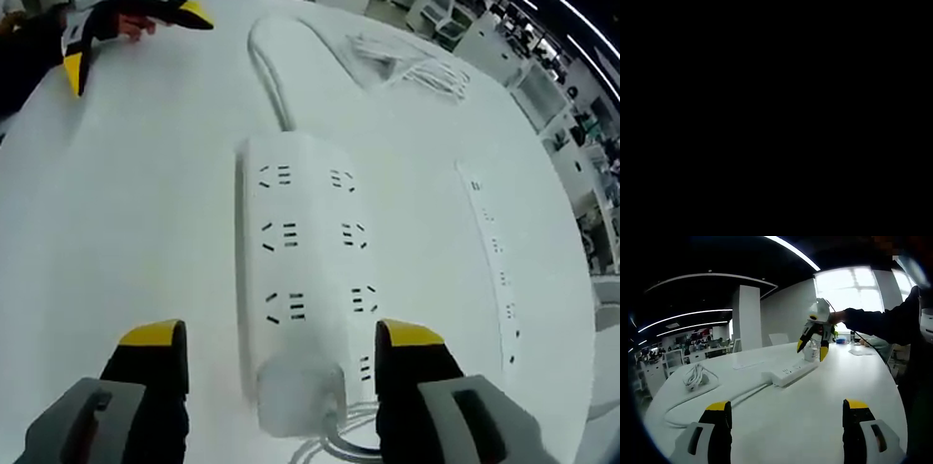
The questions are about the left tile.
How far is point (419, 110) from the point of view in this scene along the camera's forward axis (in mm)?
331

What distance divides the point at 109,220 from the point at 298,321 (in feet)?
0.517

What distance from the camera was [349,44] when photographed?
1.175 ft

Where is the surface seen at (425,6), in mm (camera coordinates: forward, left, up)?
(2031, -1471, 2592)

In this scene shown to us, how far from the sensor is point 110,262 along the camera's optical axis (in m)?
0.151

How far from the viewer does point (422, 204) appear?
0.257 metres

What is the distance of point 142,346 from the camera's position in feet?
0.249

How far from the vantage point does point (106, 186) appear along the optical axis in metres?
0.167

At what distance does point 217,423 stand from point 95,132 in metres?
0.269

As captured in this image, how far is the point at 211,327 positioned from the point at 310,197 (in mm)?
113

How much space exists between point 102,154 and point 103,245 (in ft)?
0.292

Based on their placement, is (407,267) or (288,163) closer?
(288,163)

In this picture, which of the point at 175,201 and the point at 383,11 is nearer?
the point at 175,201

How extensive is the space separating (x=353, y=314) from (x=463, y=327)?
145 mm

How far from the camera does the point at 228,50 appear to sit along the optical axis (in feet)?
0.886

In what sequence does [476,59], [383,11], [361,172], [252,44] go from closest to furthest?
[361,172], [252,44], [476,59], [383,11]

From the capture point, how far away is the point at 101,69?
204mm

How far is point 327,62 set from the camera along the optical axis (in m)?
0.313

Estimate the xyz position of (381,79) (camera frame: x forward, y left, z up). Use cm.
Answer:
(33.5, -11.1, 22.2)

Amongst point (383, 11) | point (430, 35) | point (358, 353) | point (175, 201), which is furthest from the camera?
point (383, 11)

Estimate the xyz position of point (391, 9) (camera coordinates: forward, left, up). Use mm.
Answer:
(2612, -1264, 3072)

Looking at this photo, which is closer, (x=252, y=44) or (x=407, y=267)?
(x=407, y=267)

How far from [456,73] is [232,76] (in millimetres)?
380
